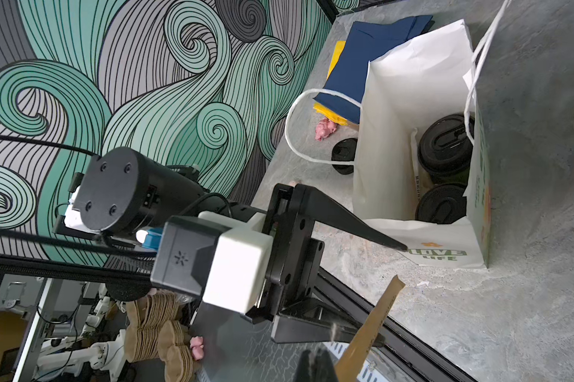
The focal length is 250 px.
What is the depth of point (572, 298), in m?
0.34
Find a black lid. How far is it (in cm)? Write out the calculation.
Position in the image: (444, 144)
Opposite edges: (435, 122), (452, 173)
Size in the image = √((452 − 435)² + (173 − 122)²) = 54 px
Physical size ≈ 7.9 cm
Depth = focal length × physical size / size in the image = 250 × 7.9 / 54 = 36.6 cm
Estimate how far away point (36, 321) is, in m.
0.69
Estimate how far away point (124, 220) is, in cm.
16.0
